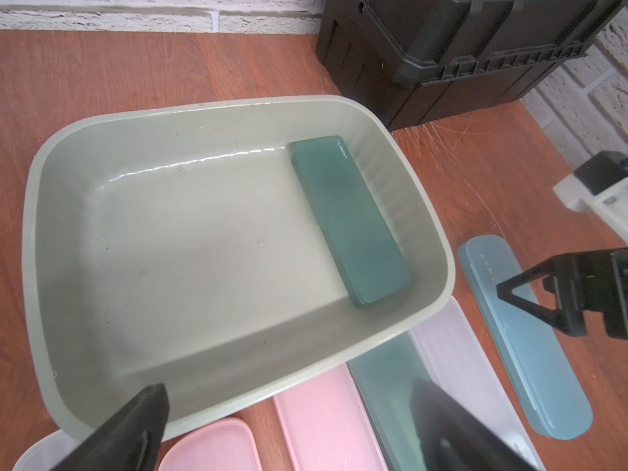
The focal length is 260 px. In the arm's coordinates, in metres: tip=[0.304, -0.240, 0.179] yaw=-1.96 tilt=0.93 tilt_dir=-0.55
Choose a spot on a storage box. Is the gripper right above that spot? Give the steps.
Storage box: pixel (30, 229)
Spot straight below the gripper: (262, 382)
Error right in the image ~ -0.175 m
Error up in the image ~ 0.096 m
Image right, in the arm's axes = (cos(yaw), sin(yaw)) = (cos(-1.96), sin(-1.96)) = (-0.379, -0.925)
Image up, in the arm's axes = (-sin(yaw), cos(yaw)) = (0.925, -0.379)
Move = error right * image right + error up * image up = -0.175 * (-0.379, -0.925) + 0.096 * (0.925, -0.379) = (0.155, 0.125) m
Goal = tip + move = (0.304, -0.240) + (0.155, 0.125) = (0.459, -0.115) m
Distance to move = sqrt(0.155**2 + 0.125**2) = 0.199 m
Lined up (within 0.02 m)? 0.199 >= 0.02, so no
